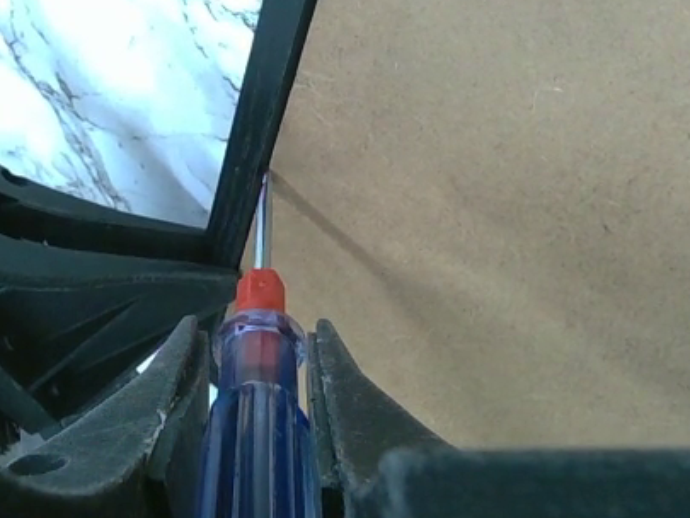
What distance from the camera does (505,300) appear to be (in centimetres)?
18.7

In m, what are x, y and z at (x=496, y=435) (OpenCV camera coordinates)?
(0.045, 0.053, 0.204)

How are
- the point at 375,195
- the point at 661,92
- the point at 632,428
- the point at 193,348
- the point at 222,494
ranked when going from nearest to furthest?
the point at 222,494
the point at 193,348
the point at 661,92
the point at 632,428
the point at 375,195

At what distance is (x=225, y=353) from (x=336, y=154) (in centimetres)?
9.5

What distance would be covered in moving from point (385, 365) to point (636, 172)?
9.9 centimetres

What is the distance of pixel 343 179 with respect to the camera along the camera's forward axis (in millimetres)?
205

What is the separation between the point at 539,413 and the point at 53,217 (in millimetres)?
159

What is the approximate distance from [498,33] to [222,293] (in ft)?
0.44

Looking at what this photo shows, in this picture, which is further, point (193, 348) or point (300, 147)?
point (300, 147)

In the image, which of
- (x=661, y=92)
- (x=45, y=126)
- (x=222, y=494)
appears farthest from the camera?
(x=45, y=126)

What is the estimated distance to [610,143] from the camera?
15.8cm

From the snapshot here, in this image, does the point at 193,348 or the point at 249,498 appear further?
the point at 193,348

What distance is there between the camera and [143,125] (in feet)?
0.87

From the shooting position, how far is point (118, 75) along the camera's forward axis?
264 mm

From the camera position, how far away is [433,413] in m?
0.21

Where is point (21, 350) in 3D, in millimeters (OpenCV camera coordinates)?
(-102, 29, 204)

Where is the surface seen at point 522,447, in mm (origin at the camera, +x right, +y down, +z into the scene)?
(52, 55, 200)

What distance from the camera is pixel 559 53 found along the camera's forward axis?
0.517 ft

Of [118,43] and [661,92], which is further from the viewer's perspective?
[118,43]

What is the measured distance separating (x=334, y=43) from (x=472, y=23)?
42 mm

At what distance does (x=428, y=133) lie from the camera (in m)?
0.18

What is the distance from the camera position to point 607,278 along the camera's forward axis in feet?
0.55

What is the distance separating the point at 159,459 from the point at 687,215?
0.425ft
